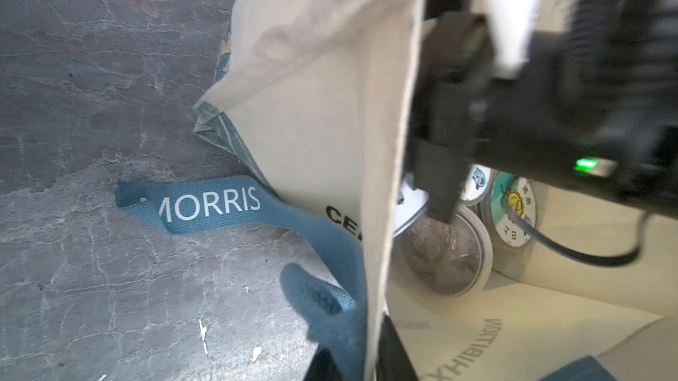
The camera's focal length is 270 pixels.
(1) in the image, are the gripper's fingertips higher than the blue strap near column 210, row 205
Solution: No
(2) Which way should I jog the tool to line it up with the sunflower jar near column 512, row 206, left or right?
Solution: Right
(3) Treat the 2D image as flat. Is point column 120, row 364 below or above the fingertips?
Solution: Below
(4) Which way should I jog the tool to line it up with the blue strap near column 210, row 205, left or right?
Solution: Left
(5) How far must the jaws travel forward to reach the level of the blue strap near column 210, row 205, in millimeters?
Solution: 116 millimeters
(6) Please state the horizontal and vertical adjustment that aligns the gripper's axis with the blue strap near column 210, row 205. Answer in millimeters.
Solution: 117 millimeters to the left, then 27 millimeters down
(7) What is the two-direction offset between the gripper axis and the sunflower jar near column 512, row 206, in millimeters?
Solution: 151 millimeters to the right, then 54 millimeters down
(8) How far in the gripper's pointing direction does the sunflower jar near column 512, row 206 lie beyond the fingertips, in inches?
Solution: 6.1 inches
